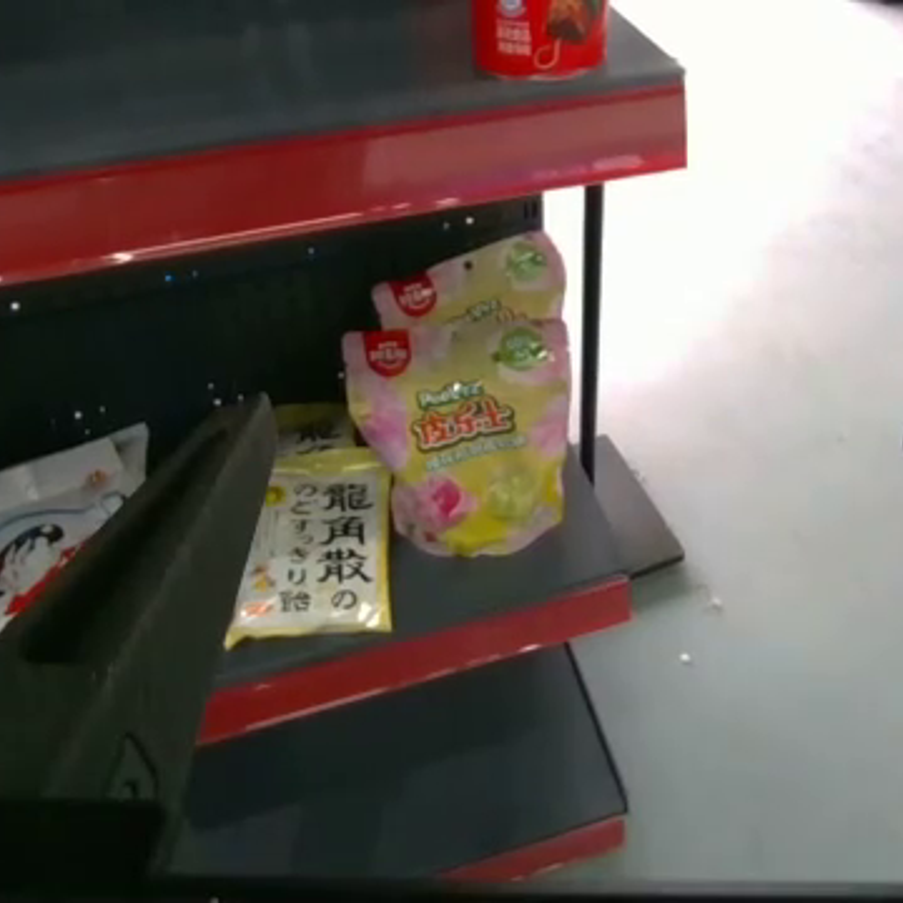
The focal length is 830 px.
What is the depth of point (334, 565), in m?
0.692
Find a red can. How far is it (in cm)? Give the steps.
Position in the image: (517, 48)
Edges: (475, 38), (605, 38)
Apparent size = 605 − 475 = 130 px
Physical size ≈ 6.1 cm
Distance from the camera = focal length × physical size / apparent size = 830 × 6.1 / 130 = 38.9 cm
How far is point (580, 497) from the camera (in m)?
0.768
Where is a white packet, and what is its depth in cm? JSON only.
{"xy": [21, 515], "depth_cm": 69.8}
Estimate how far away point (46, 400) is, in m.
0.773
